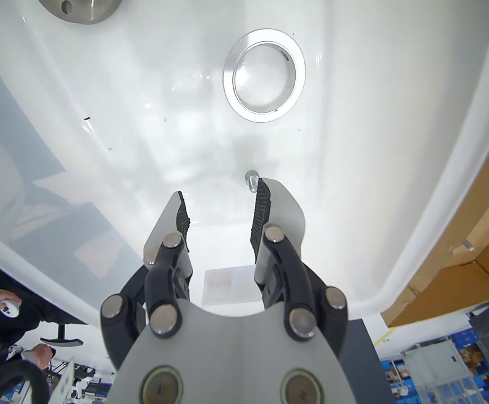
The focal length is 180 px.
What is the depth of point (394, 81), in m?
0.117
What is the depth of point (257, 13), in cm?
9.7
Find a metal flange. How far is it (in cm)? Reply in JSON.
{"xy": [80, 7], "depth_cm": 8.6}
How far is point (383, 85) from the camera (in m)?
0.119
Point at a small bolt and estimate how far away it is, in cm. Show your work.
Location: (250, 180)
Endpoints: (249, 190), (253, 170)
Size in the image = sqrt((253 - 249)^2 + (190 - 170)^2) = 20 px
Actual size: about 1.8 cm
Distance = focal length * actual size / size in the image = 180 * 1.8 / 20 = 16.2 cm
